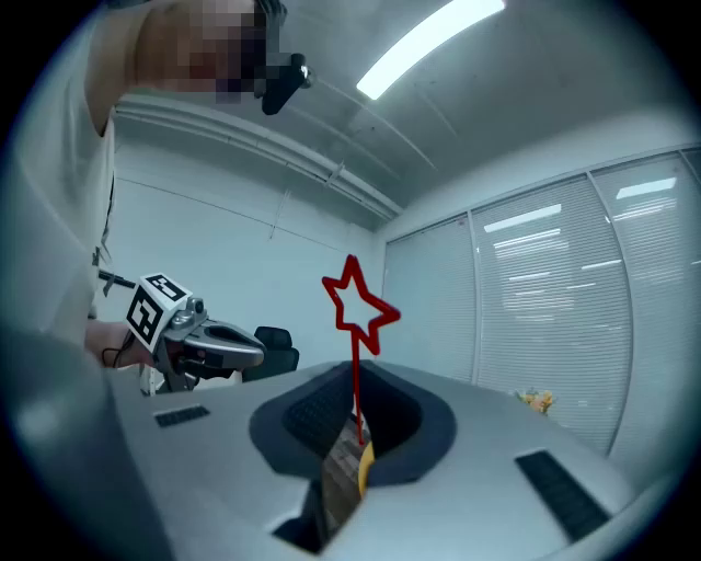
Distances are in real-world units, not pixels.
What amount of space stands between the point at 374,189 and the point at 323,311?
144.6cm

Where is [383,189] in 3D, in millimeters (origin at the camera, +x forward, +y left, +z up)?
(2330, -484, 1385)

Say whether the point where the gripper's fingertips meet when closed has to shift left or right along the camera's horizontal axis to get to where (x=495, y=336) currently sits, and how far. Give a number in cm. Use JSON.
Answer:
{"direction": "right", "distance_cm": 99.8}

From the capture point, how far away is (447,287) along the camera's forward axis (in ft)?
4.28

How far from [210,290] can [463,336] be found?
213.9 cm

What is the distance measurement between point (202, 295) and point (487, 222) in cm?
250.2

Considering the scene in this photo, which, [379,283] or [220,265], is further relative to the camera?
[379,283]

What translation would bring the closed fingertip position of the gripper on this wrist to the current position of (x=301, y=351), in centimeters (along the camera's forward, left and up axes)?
(144.9, 50.4, -67.6)

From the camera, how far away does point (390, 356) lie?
63.46 inches

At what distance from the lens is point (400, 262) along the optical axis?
1821mm

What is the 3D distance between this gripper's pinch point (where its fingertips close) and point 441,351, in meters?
1.43

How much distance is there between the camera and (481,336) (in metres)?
0.98

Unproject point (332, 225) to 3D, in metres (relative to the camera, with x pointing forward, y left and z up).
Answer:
(1.992, 0.248, 0.673)

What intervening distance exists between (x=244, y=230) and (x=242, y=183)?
1.882 ft

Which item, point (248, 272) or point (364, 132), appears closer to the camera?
point (248, 272)

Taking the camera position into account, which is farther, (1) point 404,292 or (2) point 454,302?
(1) point 404,292

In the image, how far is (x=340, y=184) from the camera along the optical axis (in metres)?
1.64

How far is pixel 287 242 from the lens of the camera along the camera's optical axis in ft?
5.44

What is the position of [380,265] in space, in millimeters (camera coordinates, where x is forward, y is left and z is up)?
(2073, -359, 171)

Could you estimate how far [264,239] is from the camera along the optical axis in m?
1.53

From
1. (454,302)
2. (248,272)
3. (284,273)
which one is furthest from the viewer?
(284,273)

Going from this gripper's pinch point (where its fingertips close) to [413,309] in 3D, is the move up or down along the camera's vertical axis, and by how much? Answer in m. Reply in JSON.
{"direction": "down", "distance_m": 0.243}

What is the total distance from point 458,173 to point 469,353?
170.4 centimetres

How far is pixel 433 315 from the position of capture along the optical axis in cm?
135.9

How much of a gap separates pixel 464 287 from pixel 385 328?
0.94 m

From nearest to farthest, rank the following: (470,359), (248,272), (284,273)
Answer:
(470,359) < (248,272) < (284,273)

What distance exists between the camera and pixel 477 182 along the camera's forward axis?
3.921ft
